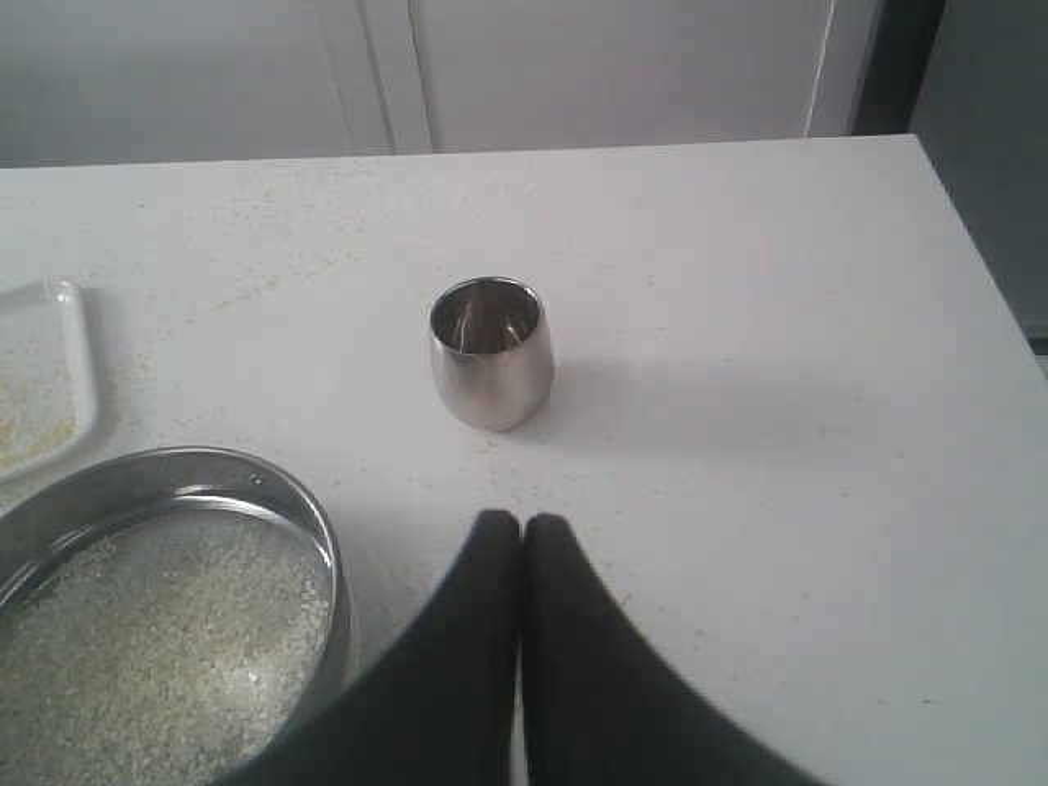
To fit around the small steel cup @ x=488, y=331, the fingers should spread 70 mm.
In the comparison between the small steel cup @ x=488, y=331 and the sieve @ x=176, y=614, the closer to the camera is the sieve.
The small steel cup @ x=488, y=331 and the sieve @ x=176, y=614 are 234 mm apart.
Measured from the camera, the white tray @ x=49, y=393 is 559 mm away.
